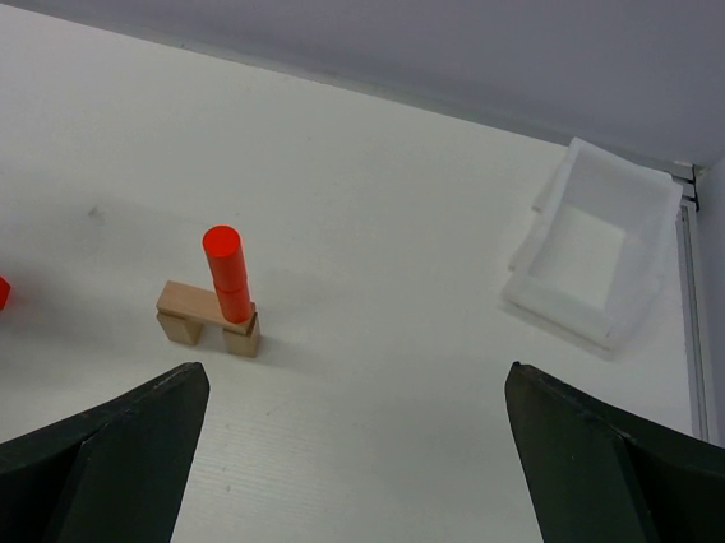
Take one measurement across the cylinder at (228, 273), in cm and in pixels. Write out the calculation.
Actual size ≈ 2.2 cm
Edge pixels: (213, 277), (245, 270)
Size in pixels = √((245 - 213)² + (277 - 270)²) = 33 px
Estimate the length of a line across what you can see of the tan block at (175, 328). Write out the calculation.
Actual size ≈ 3.3 cm
Edge pixels: (161, 325), (199, 335)
Size in pixels = √((199 - 161)² + (335 - 325)²) = 39 px
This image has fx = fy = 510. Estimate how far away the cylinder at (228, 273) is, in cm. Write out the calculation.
Depth = focal length × actual size / size in pixels = 510 × 2.2 / 33 = 34.0 cm
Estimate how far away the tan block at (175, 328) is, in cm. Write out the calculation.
Depth = focal length × actual size / size in pixels = 510 × 3.3 / 39 = 43.2 cm
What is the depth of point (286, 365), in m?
0.46
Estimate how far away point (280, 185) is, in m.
0.54
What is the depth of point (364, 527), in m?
0.40
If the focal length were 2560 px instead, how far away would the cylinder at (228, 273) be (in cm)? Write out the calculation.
Depth = focal length × actual size / size in pixels = 2560 × 2.2 / 33 = 170.7 cm
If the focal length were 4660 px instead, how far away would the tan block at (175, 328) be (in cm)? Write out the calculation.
Depth = focal length × actual size / size in pixels = 4660 × 3.3 / 39 = 394.3 cm
